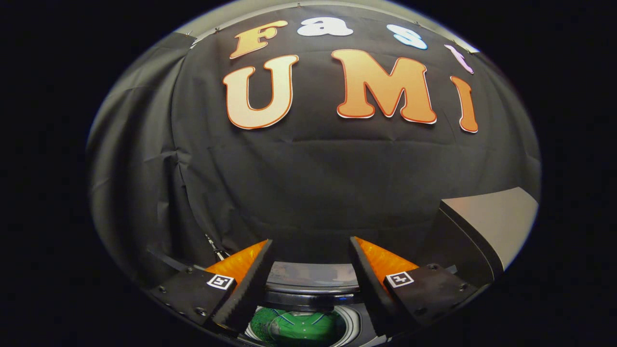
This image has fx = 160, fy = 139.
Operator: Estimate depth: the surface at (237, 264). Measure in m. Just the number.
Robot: 0.088
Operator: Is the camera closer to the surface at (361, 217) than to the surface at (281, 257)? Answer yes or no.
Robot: yes
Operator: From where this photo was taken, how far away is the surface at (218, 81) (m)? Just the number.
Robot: 0.448
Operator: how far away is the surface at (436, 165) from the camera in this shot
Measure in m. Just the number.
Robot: 0.422
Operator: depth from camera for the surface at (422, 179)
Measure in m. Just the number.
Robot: 0.447
